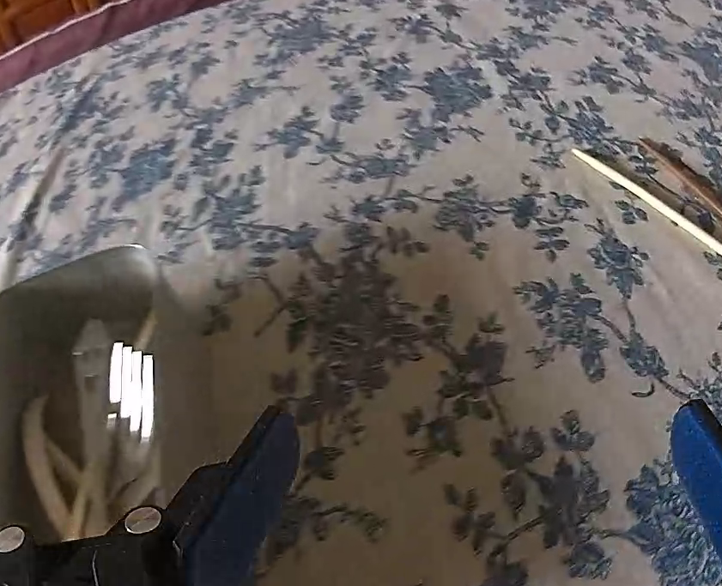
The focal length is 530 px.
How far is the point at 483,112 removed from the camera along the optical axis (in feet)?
1.084

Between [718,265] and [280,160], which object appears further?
[280,160]

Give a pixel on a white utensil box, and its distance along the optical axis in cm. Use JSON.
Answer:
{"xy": [58, 413], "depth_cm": 24.7}

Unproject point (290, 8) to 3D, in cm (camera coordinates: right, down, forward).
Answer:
(-8.5, -28.4, 48.0)

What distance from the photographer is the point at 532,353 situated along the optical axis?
22.5cm

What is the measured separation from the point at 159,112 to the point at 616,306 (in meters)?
0.372

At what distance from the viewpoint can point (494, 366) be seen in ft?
0.738

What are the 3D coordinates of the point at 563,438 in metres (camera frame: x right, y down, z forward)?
(0.081, 0.061, 0.200)

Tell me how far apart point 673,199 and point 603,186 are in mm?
43

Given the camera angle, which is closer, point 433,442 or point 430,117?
point 433,442

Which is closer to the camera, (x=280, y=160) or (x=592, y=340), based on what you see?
(x=592, y=340)

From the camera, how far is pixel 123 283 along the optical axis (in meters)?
0.244

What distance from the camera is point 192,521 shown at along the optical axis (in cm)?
8.2

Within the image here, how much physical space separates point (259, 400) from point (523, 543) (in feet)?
0.422

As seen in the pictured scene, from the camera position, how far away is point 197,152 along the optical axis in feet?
1.162

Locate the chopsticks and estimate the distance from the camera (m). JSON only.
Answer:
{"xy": [704, 232], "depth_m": 0.239}

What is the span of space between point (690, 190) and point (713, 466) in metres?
0.241

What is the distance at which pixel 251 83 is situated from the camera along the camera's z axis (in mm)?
398

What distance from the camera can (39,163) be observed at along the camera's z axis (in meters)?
0.397
